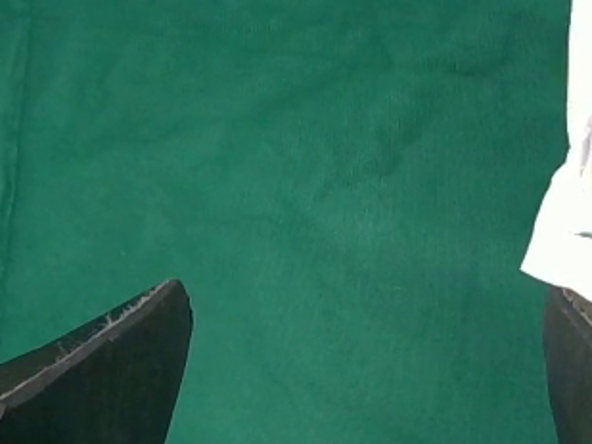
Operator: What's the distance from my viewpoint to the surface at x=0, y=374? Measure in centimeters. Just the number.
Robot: 10.2
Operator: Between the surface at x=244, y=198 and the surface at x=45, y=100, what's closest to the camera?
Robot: surface at x=244, y=198
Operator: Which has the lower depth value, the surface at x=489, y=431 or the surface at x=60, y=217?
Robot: surface at x=489, y=431
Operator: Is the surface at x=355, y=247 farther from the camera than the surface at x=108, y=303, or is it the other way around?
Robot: surface at x=108, y=303
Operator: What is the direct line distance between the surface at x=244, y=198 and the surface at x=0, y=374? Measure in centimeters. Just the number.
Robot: 20.3
